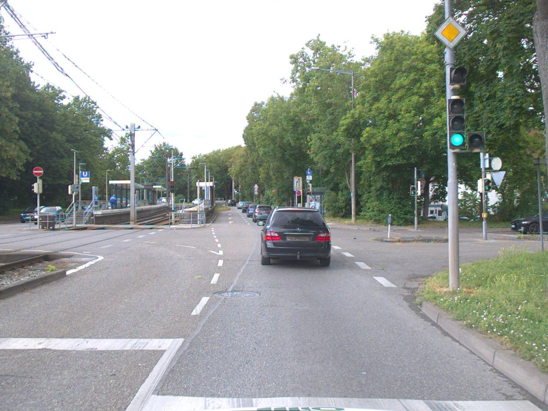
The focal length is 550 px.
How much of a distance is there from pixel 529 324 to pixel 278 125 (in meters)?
63.0

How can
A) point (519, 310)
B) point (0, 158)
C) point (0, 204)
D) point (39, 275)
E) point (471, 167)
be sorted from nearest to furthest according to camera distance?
point (519, 310)
point (39, 275)
point (471, 167)
point (0, 158)
point (0, 204)

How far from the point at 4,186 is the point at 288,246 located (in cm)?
6327

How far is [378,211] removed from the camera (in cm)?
3979

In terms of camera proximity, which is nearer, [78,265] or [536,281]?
[536,281]

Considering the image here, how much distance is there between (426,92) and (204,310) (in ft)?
102

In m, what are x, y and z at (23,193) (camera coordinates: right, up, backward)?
(-35.81, 1.63, -79.05)

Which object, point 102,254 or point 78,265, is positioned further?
point 102,254

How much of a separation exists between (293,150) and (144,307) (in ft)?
170

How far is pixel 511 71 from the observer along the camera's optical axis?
11.4 meters

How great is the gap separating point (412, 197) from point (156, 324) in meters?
34.0

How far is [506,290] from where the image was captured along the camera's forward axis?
7635 millimetres

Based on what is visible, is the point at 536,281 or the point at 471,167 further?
the point at 471,167

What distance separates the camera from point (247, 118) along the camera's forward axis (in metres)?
69.5

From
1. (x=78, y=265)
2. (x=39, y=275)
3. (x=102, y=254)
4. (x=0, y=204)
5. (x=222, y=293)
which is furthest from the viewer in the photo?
(x=0, y=204)

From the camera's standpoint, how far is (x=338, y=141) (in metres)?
41.4

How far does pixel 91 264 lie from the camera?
1376 cm

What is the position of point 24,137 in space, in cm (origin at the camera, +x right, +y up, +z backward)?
(-2829, 734, -6247)

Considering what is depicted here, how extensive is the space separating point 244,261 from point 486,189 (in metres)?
15.2

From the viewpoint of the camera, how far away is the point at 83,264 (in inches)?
544

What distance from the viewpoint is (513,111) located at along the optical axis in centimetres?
1174

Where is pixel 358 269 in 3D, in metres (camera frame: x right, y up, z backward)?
(2.09, -1.52, -13.73)

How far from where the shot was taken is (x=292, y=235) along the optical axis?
42.7 ft
